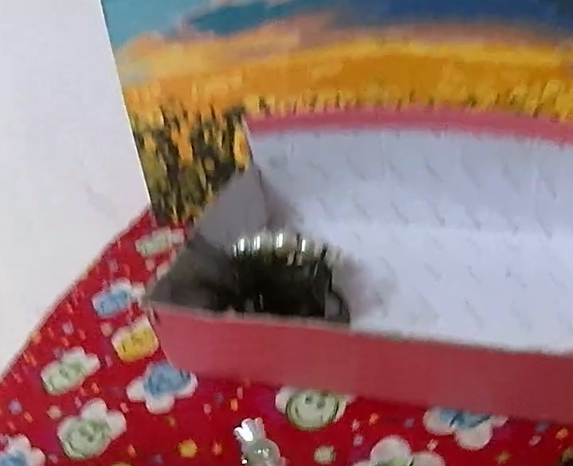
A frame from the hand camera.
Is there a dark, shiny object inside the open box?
Yes, there is.

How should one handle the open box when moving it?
Support it from beneath with both hands and keep it level so that its contents do not slide.

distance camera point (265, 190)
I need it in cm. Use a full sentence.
From the lens, point (265, 190) is about 36.5 centimetres away.

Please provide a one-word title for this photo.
Container

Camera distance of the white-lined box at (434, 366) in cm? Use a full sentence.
The photo places the white-lined box at (434, 366) at a depth of 18.4 centimetres.

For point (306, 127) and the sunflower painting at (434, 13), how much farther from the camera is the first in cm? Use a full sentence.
The range offset of point (306, 127) beyond the sunflower painting at (434, 13) is 4.6 centimetres.

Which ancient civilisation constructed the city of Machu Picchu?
The Inca civilisation

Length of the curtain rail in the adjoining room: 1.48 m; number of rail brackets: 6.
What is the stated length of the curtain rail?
1.48 m

